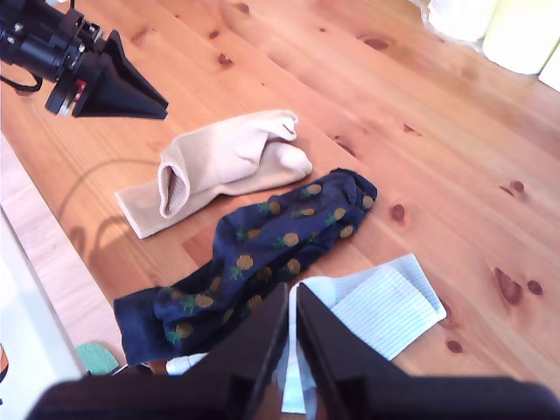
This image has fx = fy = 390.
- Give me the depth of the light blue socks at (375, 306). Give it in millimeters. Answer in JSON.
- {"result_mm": 363}
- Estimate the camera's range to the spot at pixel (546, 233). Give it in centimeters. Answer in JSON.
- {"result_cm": 42.8}
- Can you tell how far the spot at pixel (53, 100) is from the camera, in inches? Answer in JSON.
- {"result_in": 12.2}
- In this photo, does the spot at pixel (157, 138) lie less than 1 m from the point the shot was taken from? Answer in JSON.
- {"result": true}
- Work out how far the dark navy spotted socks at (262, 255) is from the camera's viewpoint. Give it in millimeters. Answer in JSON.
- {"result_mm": 369}
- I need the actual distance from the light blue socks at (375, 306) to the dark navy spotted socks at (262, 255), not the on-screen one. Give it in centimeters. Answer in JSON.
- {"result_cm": 11.5}
